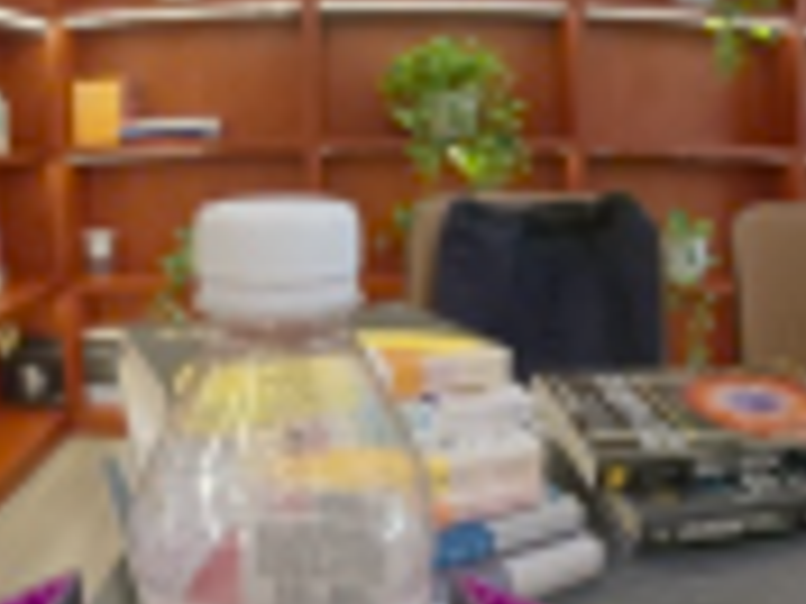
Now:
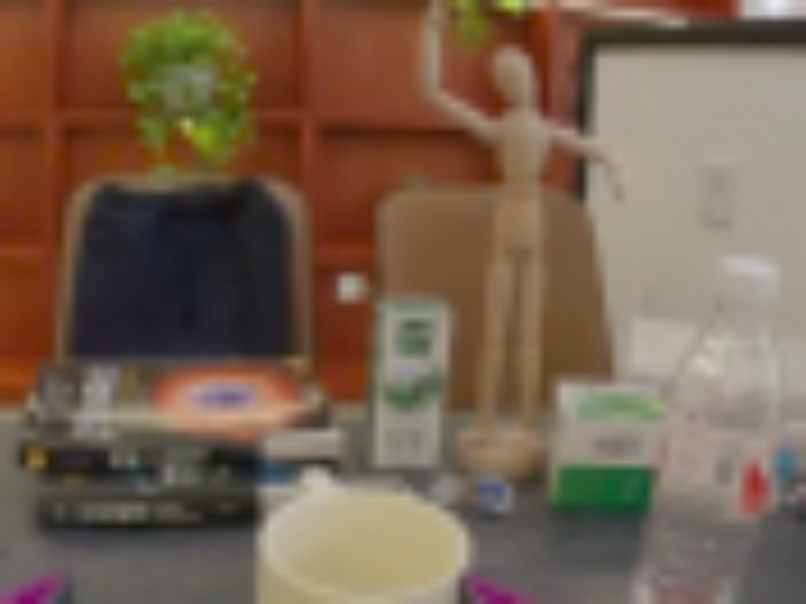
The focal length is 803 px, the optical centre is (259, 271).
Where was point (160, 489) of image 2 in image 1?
[753, 499]
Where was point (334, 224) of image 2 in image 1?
hidden
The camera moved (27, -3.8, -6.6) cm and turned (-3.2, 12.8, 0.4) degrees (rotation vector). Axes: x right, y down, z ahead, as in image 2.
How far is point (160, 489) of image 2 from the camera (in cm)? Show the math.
Same point in image 1: (753, 499)
Lens distortion: too large to triangulate
Estimated depth ≈ 53.0 cm
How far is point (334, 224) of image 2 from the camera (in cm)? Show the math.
Same point in image 1: hidden, so can't triangulate
Estimated depth ≈ 265.6 cm
